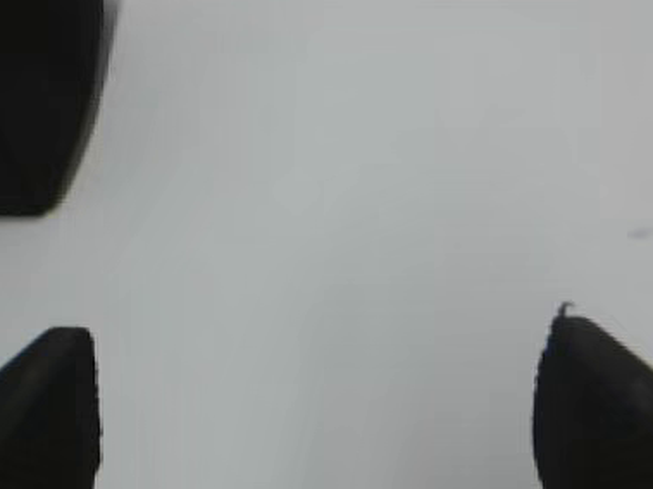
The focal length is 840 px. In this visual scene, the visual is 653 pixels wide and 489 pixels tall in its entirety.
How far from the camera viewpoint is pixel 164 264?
0.382 m

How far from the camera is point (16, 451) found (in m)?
0.092

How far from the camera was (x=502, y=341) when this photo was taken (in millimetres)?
356

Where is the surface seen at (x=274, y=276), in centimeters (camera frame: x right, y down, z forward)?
(-2.3, 1.4, 37.6)

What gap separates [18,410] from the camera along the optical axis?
0.093 metres

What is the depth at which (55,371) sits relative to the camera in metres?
0.103

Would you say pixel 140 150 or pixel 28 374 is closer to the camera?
pixel 28 374

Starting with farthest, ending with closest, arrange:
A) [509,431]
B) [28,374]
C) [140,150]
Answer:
[140,150] > [509,431] > [28,374]

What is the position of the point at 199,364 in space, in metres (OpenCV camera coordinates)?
(-0.054, 0.050, 0.357)

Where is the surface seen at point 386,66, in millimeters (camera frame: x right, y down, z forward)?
(31, -93, 435)

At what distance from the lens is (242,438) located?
34.1 cm

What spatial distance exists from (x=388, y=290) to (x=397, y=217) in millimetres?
38

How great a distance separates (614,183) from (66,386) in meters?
0.334

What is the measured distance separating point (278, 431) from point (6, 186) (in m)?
0.159

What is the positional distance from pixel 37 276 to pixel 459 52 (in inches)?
9.31

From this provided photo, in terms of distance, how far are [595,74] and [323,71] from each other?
138 millimetres

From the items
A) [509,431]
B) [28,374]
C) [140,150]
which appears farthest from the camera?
[140,150]

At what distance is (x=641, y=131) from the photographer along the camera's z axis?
407 millimetres

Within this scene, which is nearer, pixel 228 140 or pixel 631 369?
pixel 631 369

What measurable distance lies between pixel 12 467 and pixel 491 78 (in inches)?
14.68

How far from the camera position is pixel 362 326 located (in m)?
0.362

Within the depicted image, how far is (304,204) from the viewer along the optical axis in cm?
39.5
